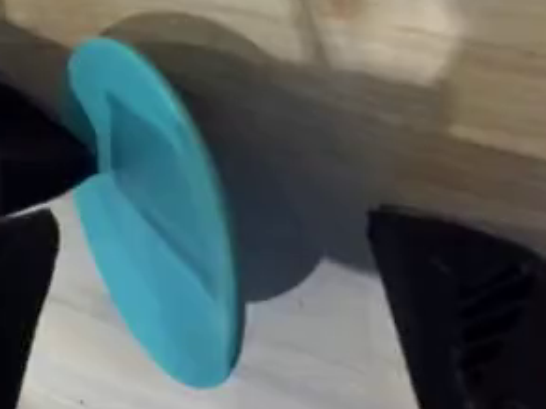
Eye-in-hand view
How much distance lies between the point at (186, 398) and the point at (533, 34), point to point?
A) 12.6 cm
B) 22.0 cm
C) 7.2 cm
D) 4.1 cm
Answer: B) 22.0 cm
distance from camera to the point at (182, 290)?
A) 68.6 cm
B) 21.3 cm
C) 38.2 cm
Answer: B) 21.3 cm
Who's closer to the camera, the point at (533, 34) or the point at (318, 73)?
A) the point at (533, 34)
B) the point at (318, 73)
Answer: A) the point at (533, 34)
Could you figure out which of the point at (186, 398) and the point at (73, 81) is farther away?
A) the point at (73, 81)
B) the point at (186, 398)
Answer: B) the point at (186, 398)
How far does the camera sit from the point at (358, 324)?
A) 24.1 cm
B) 47.3 cm
Answer: A) 24.1 cm
Find the distance between the point at (358, 324) and the point at (268, 264).
A) 3.7 cm
B) 7.3 cm
C) 14.7 cm
Answer: A) 3.7 cm
Depth estimate for the point at (268, 264), please.
A) 24.4 cm
B) 36.5 cm
C) 16.4 cm
Answer: A) 24.4 cm
